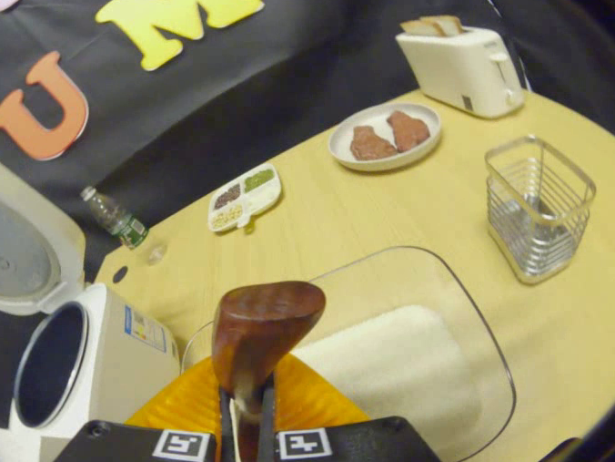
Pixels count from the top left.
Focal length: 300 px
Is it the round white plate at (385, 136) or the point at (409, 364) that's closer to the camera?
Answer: The point at (409, 364)
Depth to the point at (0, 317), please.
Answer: Approximately 555 mm
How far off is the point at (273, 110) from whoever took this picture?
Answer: Approximately 684 mm
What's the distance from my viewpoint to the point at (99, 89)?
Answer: Approximately 529 mm
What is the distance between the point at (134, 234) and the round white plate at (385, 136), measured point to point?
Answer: Approximately 529 mm
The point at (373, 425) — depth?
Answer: Approximately 68 mm
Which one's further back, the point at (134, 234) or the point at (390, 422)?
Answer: The point at (134, 234)
